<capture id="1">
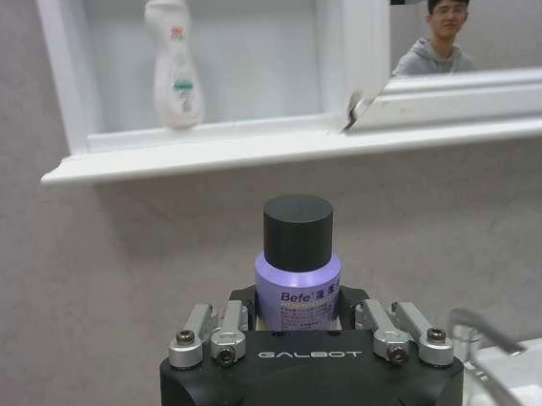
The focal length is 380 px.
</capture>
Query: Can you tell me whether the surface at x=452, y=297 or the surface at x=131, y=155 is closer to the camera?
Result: The surface at x=131, y=155
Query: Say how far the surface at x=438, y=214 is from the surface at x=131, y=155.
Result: Approximately 42.4 cm
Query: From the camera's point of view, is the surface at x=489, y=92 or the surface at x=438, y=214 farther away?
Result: The surface at x=438, y=214
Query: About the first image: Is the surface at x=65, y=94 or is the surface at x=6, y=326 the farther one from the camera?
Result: The surface at x=6, y=326
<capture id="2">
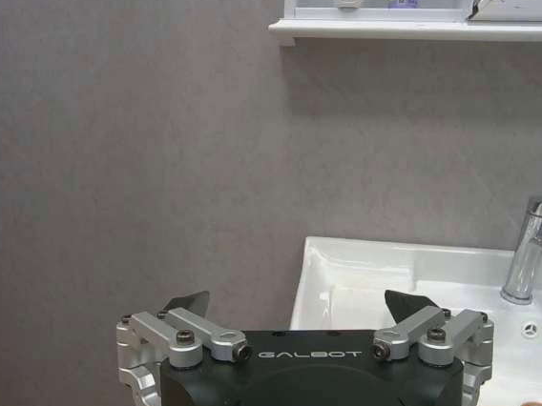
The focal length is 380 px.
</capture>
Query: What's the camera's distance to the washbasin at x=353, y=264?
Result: Approximately 71.2 cm
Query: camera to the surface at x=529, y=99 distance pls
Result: Approximately 64.5 cm
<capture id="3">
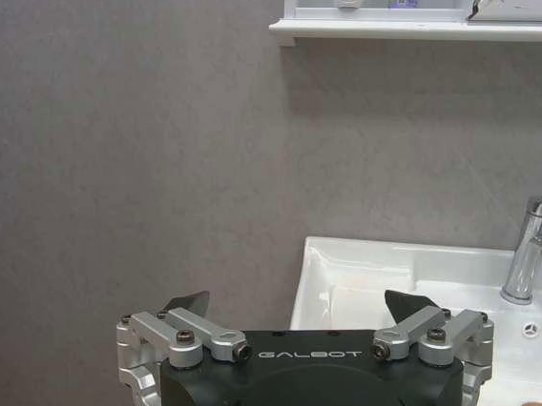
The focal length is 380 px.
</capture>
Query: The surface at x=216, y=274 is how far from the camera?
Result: Approximately 82.4 cm
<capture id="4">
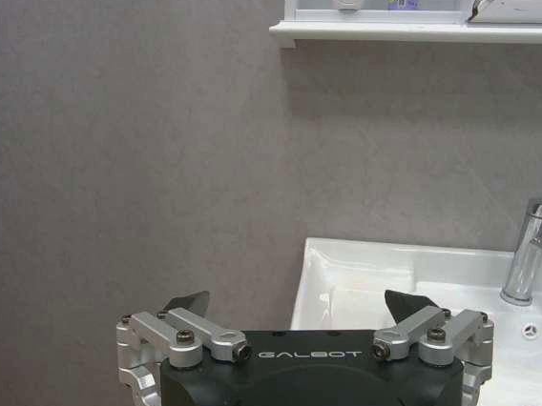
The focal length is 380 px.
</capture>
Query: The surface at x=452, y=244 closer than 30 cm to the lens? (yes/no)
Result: No
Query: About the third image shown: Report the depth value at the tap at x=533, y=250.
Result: Approximately 61.9 cm
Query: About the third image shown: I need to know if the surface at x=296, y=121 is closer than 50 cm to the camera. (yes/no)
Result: No
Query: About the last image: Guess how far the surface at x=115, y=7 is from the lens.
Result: Approximately 70.2 cm
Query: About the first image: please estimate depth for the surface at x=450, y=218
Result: Approximately 54.8 cm
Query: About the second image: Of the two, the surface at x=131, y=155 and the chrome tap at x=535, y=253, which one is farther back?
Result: The surface at x=131, y=155
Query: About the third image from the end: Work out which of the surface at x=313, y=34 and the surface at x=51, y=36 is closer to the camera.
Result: The surface at x=313, y=34
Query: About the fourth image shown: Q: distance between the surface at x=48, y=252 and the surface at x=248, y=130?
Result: Approximately 54.6 cm
